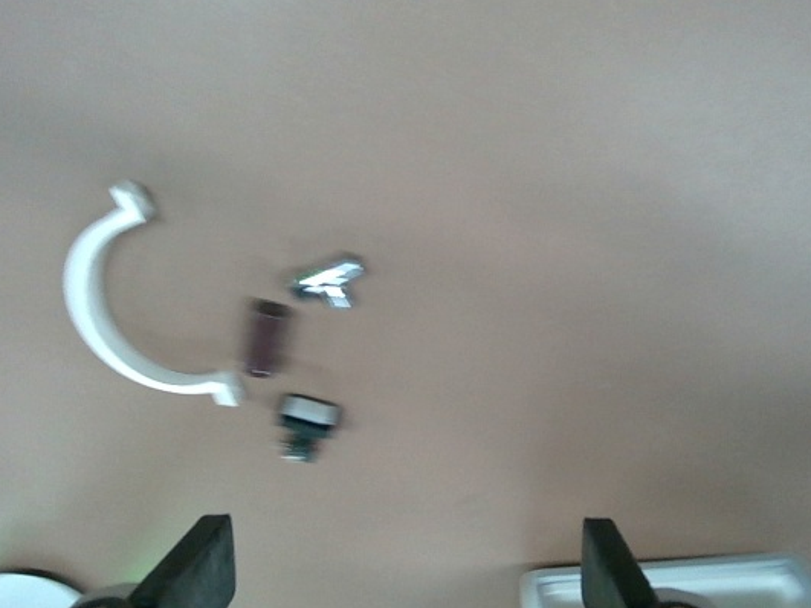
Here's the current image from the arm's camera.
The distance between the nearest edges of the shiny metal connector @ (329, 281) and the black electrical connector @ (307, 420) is 93 mm.
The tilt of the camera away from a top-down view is 21 degrees.
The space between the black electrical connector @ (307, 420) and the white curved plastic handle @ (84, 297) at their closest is 34 mm.
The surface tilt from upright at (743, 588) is 63 degrees.
